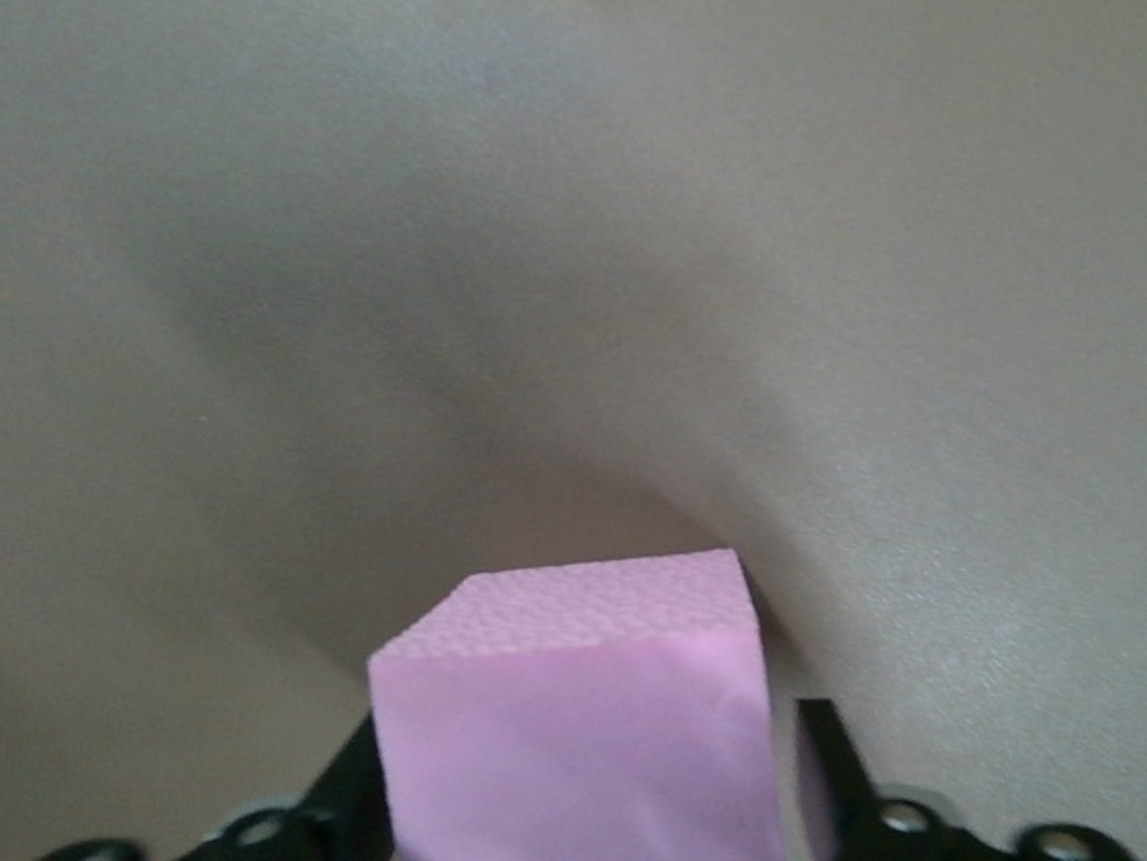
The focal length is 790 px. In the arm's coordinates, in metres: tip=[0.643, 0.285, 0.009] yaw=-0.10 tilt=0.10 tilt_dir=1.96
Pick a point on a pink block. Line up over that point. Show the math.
Pink block: pixel (585, 749)
Spot straight below the gripper: (607, 722)
Gap right in the image ≈ 0.002 m
Gap up in the image ≈ 0.015 m (measured parallel to the ground, though from here the point appears below the landing spot)
Image right, in the arm's axes = (cos(yaw), sin(yaw)) = (cos(-0.10), sin(-0.10)) = (0.995, -0.100)
Image up, in the arm's axes = (-sin(yaw), cos(yaw)) = (0.100, 0.995)
Move = gap right * image right + gap up * image up = 0.002 * (0.995, -0.100) + 0.015 * (0.100, 0.995) = (0.003, 0.015) m
Goal = tip + move = (0.643, 0.285) + (0.003, 0.015) = (0.646, 0.300) m
Distance to move = sqrt(0.003^2 + 0.015^2) = 0.015 m
Lined up before moving (within 0.02 m)? 0.015 < 0.02, so yes
